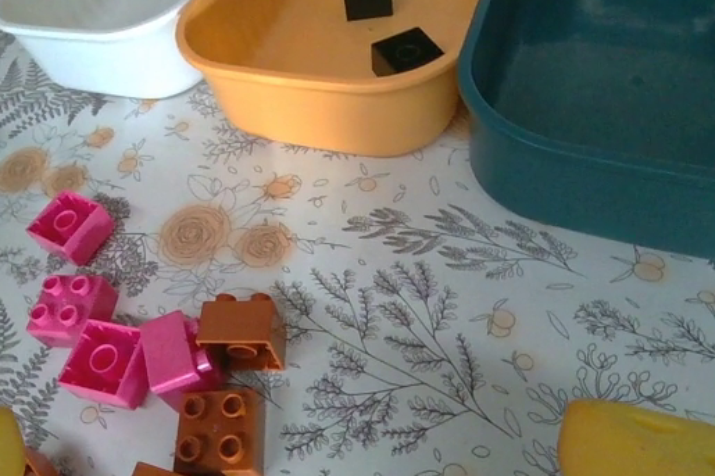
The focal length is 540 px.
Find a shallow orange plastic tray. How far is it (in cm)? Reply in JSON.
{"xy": [270, 38], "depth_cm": 37.6}
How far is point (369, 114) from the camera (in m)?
0.262
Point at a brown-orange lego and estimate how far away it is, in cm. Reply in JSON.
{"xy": [247, 329], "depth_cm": 22.1}
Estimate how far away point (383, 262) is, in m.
0.263
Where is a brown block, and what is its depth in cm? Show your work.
Position in the image: (220, 440)
Edges: (177, 433), (262, 436)
Size in pixels = √((262 - 177)² + (436 - 433)²) = 85 px
True size ≈ 3.4 cm
Distance = focal length · true size / size in pixels = 540 · 3.4 / 85 = 21.6 cm
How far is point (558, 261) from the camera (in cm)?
24.5
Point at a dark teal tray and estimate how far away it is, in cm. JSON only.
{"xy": [590, 70], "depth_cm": 30.3}
